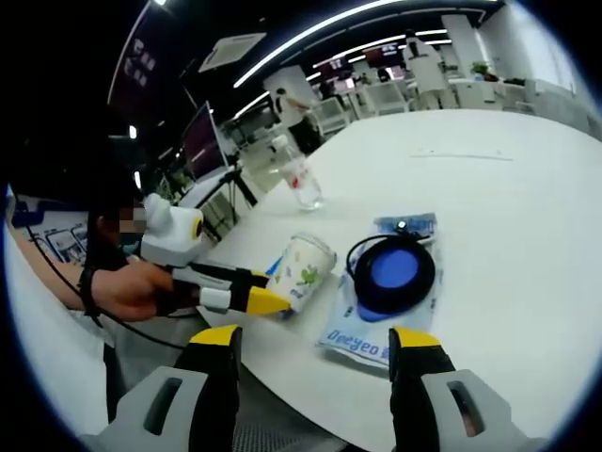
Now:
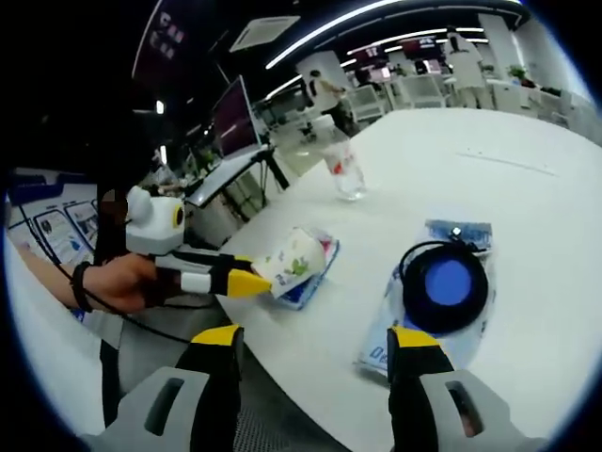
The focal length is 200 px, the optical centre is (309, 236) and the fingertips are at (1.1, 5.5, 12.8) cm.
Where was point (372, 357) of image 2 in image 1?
[330, 339]
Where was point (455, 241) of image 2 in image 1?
[401, 233]
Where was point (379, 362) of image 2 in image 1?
[335, 342]
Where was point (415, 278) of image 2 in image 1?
[363, 269]
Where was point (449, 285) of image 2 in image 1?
[396, 272]
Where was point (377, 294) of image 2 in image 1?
[334, 286]
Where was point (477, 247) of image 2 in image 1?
[420, 235]
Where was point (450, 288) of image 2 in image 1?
[397, 274]
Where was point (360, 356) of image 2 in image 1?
[320, 339]
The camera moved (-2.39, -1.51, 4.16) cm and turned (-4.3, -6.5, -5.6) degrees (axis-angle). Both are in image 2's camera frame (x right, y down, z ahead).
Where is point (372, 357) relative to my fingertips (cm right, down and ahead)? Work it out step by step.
Match in image 1: (330, 339)
Lens distortion: too large to triangulate
Estimated depth ≈ 15.5 cm
Right of the camera ≈ 5.9 cm
Down from the camera ≈ 11.2 cm
Offset = (right, down, depth) − fingertips = (5.9, 11.2, 15.5) − (1.1, 5.5, 12.8) = (4.8, 5.7, 2.7) cm
Between the fingers? no
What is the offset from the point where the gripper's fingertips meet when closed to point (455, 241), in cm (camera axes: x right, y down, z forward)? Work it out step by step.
Match in image 1: (401, 233)
Lens distortion: too large to triangulate
Estimated depth ≈ 20.1 cm
Right of the camera ≈ 18.2 cm
Down from the camera ≈ 0.6 cm
Offset = (right, down, depth) − fingertips = (18.2, 0.6, 20.1) − (1.1, 5.5, 12.8) = (17.1, -4.9, 7.3) cm
Between the fingers? no
